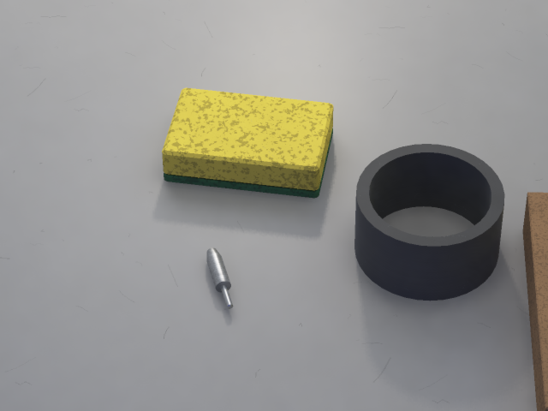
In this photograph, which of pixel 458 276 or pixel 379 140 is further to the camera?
pixel 379 140

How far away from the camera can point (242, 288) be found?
1.14m

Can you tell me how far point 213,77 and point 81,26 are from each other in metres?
0.11

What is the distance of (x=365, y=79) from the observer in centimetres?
128.8

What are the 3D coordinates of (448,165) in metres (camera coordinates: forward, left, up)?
(1.166, -0.111, 0.025)

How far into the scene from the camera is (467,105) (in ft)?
4.16

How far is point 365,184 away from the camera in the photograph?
1141 mm

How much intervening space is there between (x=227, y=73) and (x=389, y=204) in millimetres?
180

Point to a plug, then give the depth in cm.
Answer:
(219, 275), 113.9 cm

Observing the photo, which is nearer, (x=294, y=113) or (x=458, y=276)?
(x=458, y=276)

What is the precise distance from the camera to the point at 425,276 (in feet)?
3.67

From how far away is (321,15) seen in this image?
1340mm

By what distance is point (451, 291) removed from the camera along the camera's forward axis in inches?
44.56

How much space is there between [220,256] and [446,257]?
14.5 cm

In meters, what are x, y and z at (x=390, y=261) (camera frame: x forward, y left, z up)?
(1.122, -0.072, -0.034)

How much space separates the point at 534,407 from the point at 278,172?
23.6cm

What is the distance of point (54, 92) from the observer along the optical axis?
50.45 inches

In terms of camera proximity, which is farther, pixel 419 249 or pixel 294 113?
pixel 294 113
